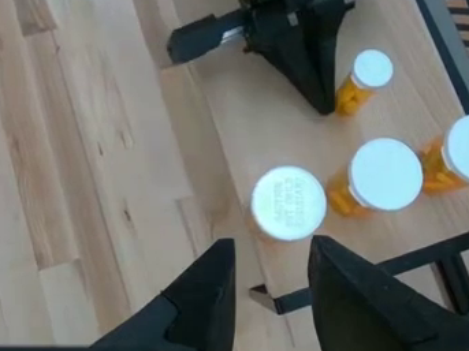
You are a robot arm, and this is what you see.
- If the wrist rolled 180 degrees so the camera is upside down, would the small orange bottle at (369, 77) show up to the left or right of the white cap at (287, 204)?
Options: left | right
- left
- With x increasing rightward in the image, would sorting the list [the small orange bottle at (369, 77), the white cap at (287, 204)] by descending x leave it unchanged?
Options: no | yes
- yes
